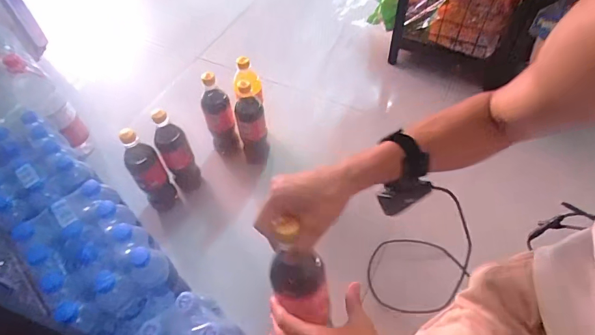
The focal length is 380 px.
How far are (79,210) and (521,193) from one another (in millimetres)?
810

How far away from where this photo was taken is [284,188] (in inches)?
16.77

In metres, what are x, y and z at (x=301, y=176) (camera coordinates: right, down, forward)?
(0.004, 0.010, 0.438)

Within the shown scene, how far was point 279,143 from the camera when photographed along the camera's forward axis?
128.1 centimetres

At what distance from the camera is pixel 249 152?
3.189 ft

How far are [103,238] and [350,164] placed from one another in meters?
0.478

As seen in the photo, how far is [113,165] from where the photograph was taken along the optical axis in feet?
3.876

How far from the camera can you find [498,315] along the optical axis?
45.1 centimetres

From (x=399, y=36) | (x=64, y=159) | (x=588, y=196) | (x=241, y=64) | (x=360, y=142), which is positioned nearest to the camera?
(x=588, y=196)

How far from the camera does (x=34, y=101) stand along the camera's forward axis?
2.932 feet

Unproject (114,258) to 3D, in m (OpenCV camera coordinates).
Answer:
(-0.314, 0.155, 0.659)

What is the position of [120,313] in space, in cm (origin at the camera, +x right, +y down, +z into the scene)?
(-29.8, 24.4, 64.8)

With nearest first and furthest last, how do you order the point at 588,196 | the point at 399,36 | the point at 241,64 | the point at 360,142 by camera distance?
the point at 588,196
the point at 241,64
the point at 399,36
the point at 360,142

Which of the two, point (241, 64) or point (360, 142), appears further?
point (360, 142)

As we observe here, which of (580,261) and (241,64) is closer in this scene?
(580,261)

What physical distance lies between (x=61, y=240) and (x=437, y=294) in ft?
2.260

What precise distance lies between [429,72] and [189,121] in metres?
0.867

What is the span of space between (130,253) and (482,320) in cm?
53.4

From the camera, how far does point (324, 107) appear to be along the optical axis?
4.144ft

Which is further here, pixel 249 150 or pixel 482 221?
pixel 249 150

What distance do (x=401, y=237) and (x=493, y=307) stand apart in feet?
1.291

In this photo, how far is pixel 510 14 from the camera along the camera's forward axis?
0.946 m

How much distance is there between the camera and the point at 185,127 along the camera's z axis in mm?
1451
